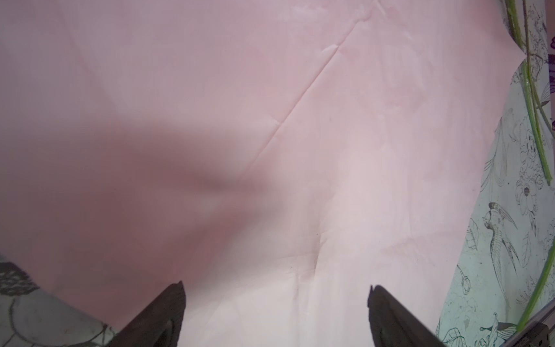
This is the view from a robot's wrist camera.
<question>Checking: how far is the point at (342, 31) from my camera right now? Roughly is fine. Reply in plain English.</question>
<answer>The z-distance from the camera to the point at (342, 31) is 18cm.</answer>
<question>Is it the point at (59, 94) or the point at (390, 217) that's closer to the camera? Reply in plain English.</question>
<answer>Between the point at (59, 94) and the point at (390, 217), the lens is nearest to the point at (59, 94).</answer>
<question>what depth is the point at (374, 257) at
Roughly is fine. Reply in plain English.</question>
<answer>From the look of it, the point at (374, 257) is 19cm from the camera.</answer>
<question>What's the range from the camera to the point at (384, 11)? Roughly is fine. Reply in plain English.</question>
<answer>In camera coordinates, the point at (384, 11) has a depth of 21cm.</answer>
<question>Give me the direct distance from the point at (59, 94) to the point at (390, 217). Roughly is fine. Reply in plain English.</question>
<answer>The distance separating the point at (59, 94) and the point at (390, 217) is roughly 24cm.</answer>
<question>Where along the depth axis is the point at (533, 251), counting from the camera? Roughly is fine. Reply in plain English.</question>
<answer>The camera sees the point at (533, 251) at a depth of 38cm.</answer>
